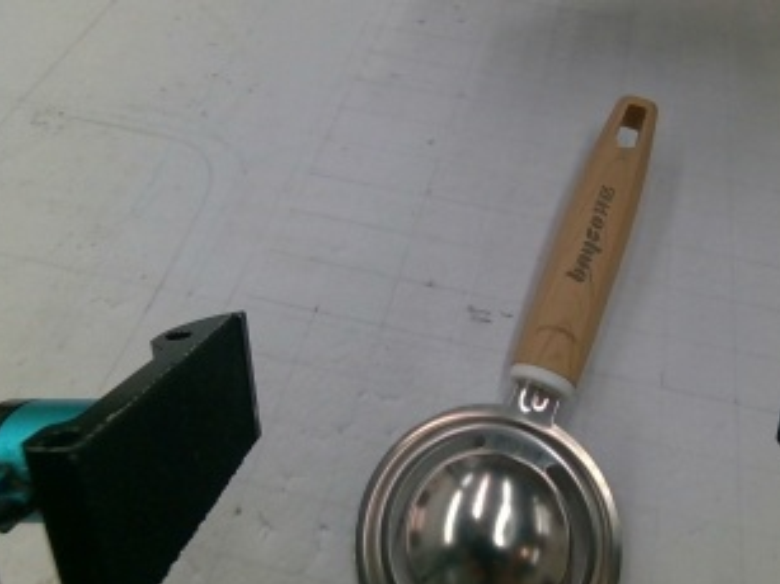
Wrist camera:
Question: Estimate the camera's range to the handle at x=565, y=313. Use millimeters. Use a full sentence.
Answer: The handle at x=565, y=313 has a depth from the camera of 172 mm.

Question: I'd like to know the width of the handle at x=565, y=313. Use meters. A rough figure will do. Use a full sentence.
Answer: The handle at x=565, y=313 is roughly 0.02 m across.

